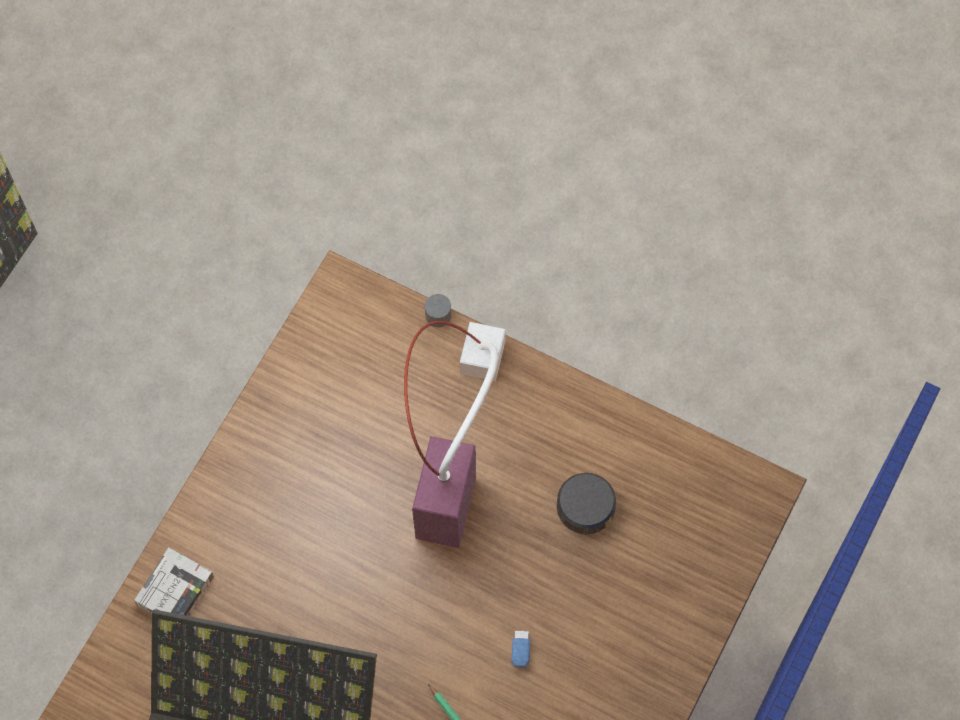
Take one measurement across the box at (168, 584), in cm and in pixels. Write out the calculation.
True size: about 7.7 cm
Opposite edges: (152, 574), (196, 602)
Size in the image = sqrt((196 - 152)^2 + (602 - 574)^2) = 52 px
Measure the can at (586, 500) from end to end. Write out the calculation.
True size: about 8.8 cm
Opposite edges: (586, 473), (586, 533)
Size in the image = 533 - 473 = 60 px
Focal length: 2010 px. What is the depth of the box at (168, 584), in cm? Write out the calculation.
Distance from the camera = focal length * true size / size in the image = 2010 * 7.7 / 52 = 297.6 cm
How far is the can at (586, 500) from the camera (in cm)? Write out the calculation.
Distance from the camera = focal length * true size / size in the image = 2010 * 8.8 / 60 = 294.8 cm
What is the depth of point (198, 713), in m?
2.78
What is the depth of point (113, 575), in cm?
372.9
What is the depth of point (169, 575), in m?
2.86
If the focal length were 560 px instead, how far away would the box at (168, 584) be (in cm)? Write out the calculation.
Distance from the camera = focal length * true size / size in the image = 560 * 7.7 / 52 = 82.9 cm
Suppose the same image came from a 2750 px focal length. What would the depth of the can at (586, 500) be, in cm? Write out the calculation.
Distance from the camera = focal length * true size / size in the image = 2750 * 8.8 / 60 = 403.3 cm
